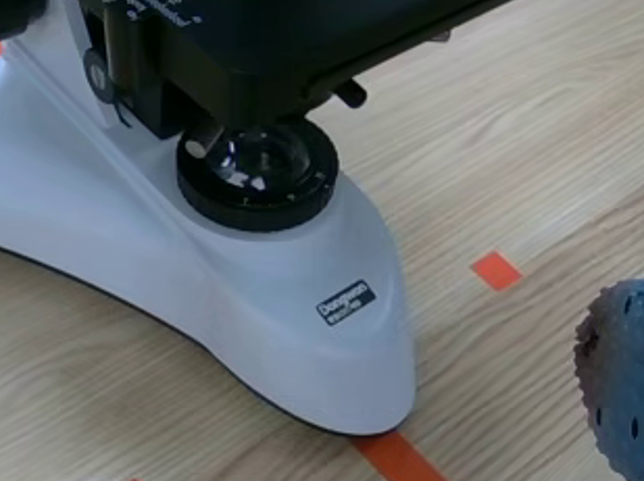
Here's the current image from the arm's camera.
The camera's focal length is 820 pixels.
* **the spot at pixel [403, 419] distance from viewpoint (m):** 0.338
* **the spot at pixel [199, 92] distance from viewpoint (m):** 0.230
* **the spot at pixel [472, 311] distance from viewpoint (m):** 0.403
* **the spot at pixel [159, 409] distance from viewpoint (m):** 0.341
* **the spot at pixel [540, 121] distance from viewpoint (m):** 0.514
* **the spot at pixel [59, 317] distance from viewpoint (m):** 0.367
